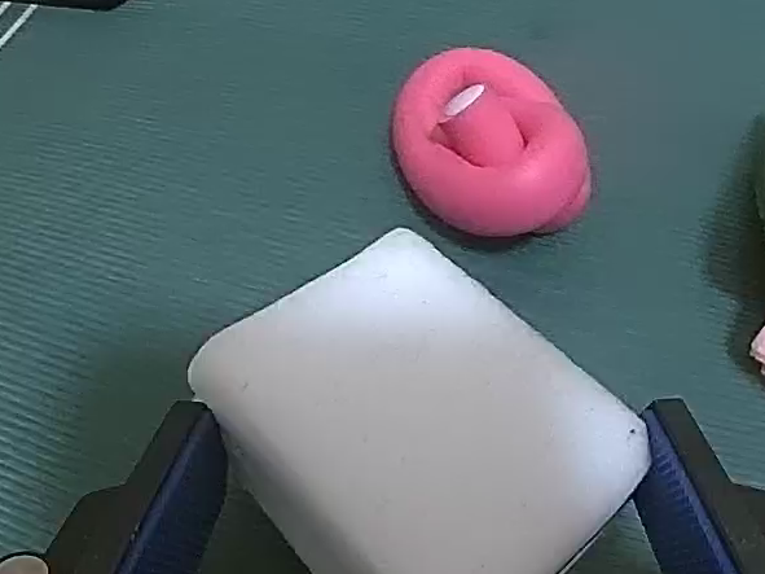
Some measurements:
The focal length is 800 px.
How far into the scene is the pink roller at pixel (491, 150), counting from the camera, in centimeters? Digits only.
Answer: 17.9
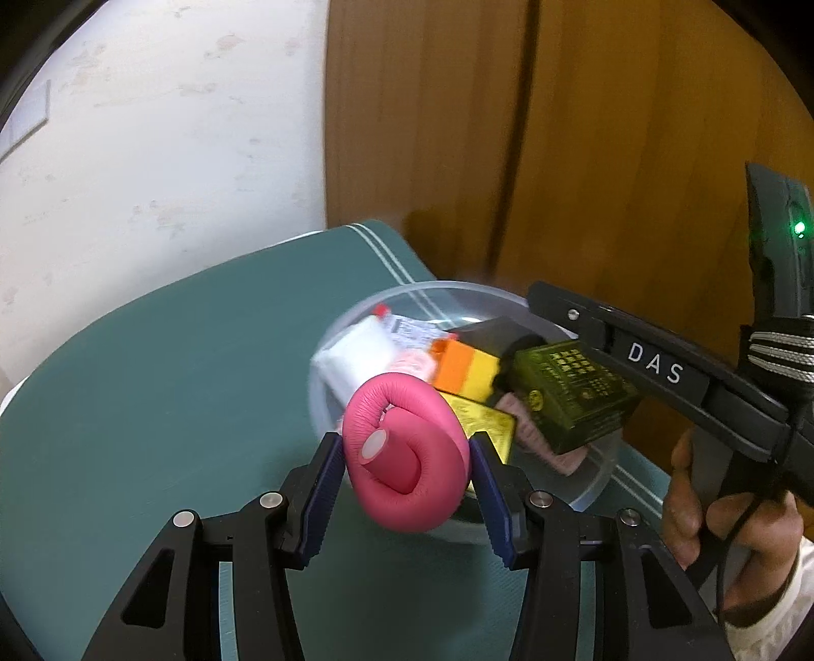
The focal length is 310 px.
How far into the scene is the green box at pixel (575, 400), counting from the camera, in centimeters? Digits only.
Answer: 16.1
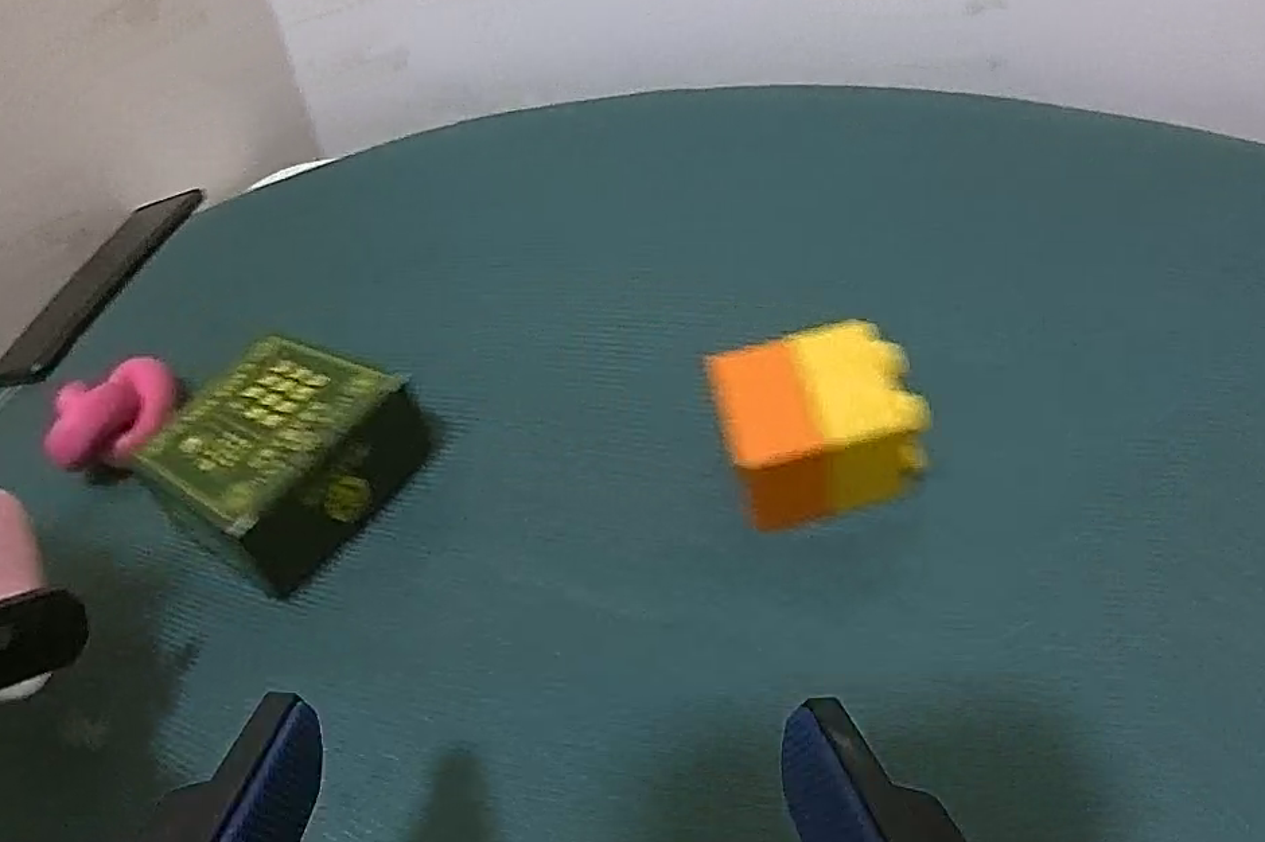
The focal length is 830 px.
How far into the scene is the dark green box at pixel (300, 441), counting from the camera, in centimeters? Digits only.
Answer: 21.2
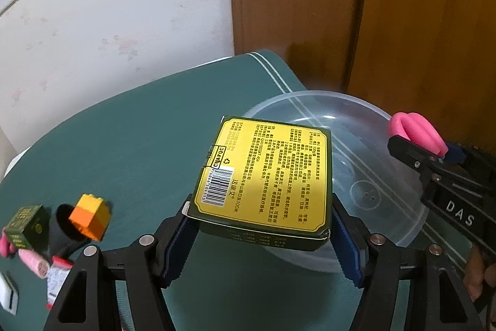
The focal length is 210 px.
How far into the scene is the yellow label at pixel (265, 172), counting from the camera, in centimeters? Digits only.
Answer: 9.2
